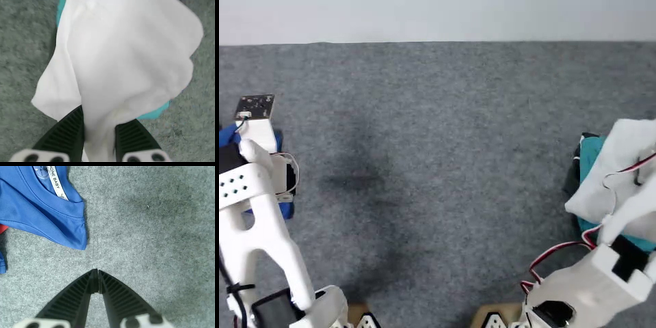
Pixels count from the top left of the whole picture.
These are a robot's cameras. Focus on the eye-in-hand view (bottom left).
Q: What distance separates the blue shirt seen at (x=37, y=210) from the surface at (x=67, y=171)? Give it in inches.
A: 2.5 in
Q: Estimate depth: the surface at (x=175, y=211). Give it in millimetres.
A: 207 mm
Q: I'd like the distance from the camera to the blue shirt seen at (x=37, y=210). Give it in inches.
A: 7.7 in
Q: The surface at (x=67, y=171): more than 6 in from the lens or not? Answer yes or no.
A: Yes
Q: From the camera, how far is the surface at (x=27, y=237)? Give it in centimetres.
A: 22.3 cm
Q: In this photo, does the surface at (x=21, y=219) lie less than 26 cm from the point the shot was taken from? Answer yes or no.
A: Yes
